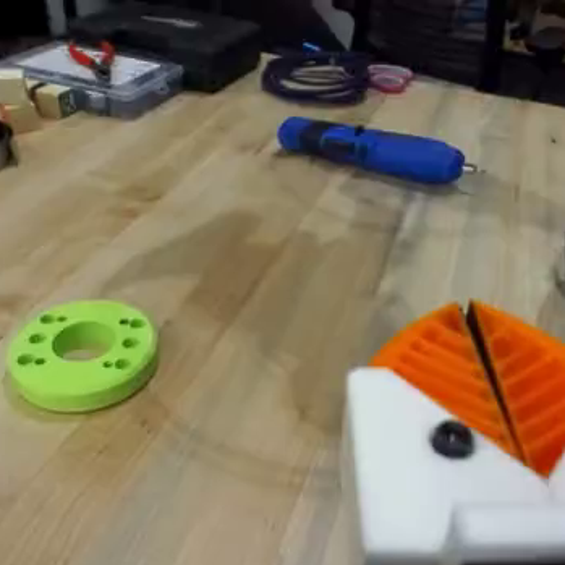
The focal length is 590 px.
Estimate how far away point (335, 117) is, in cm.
76.7
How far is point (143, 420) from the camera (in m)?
0.35
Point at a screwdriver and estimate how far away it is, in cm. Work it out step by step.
Position in the image: (416, 159)
Edge pixels: (278, 130), (466, 168)
Span in pixels = √((466 - 278)² + (168 - 130)²) = 192 px
Physical span ≈ 20.7 cm
Depth = focal length × physical span / span in pixels = 590 × 20.7 / 192 = 63.6 cm
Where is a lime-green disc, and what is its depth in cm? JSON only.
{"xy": [81, 358], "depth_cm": 38.4}
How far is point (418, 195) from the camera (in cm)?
61.3
